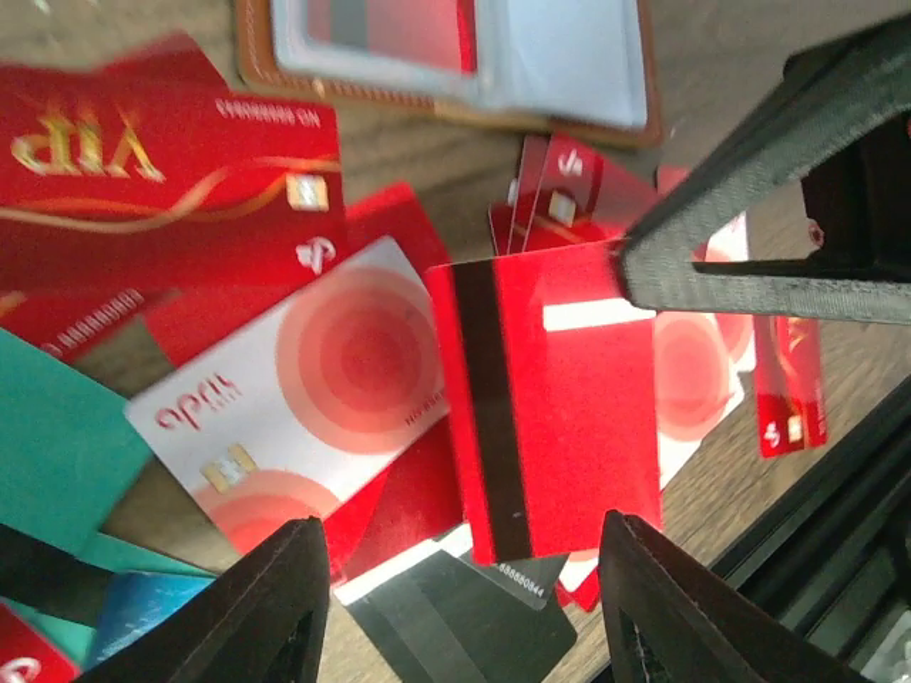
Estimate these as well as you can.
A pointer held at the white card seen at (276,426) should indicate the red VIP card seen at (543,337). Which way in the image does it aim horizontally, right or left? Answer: right
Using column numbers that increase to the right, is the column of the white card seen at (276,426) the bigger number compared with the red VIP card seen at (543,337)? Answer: no
